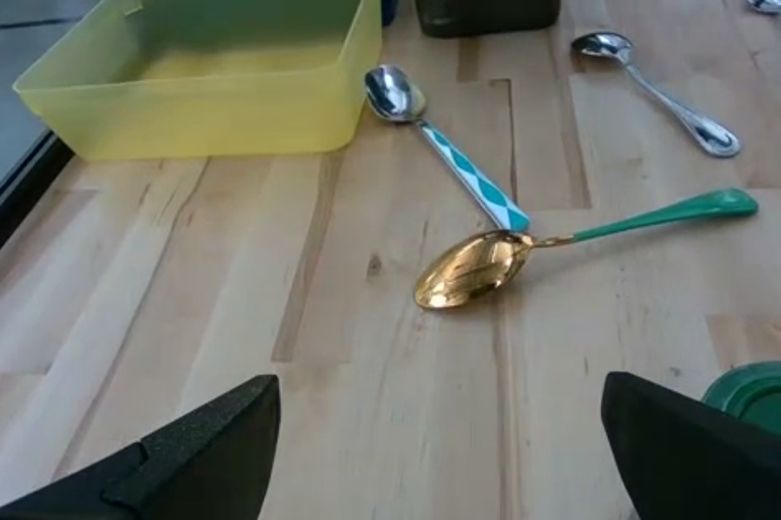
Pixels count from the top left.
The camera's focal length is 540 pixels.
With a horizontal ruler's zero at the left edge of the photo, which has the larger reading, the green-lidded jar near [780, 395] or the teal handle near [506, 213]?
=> the green-lidded jar
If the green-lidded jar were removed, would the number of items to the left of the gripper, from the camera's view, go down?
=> no
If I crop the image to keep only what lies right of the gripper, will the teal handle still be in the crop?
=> yes
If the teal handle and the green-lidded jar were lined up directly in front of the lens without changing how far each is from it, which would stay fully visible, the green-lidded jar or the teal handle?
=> the green-lidded jar
